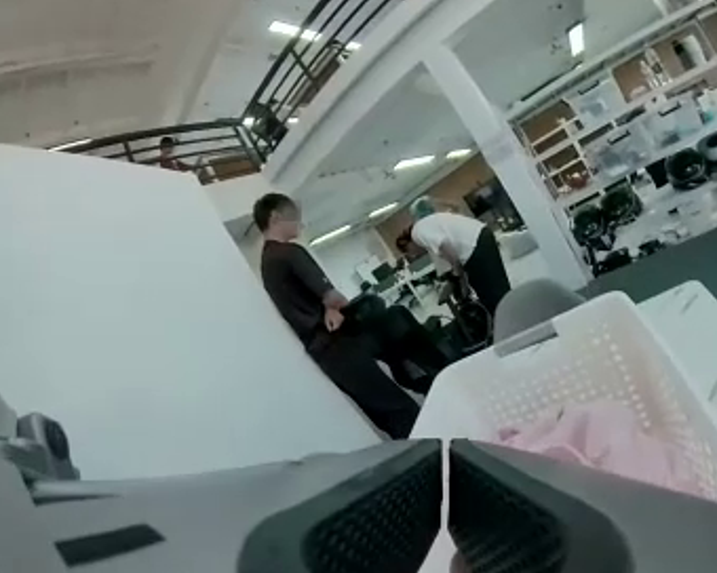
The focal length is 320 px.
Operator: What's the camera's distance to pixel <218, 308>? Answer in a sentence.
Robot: Measured from the camera, pixel <218, 308> is 4.6 feet away.
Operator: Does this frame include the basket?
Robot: yes
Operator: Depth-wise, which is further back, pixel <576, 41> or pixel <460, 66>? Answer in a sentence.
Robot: When pixel <576, 41> and pixel <460, 66> are compared by camera distance, the farther is pixel <576, 41>.
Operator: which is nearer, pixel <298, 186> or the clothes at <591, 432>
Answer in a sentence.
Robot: From the camera's viewpoint, the closer of pixel <298, 186> and the clothes at <591, 432> is the clothes at <591, 432>.
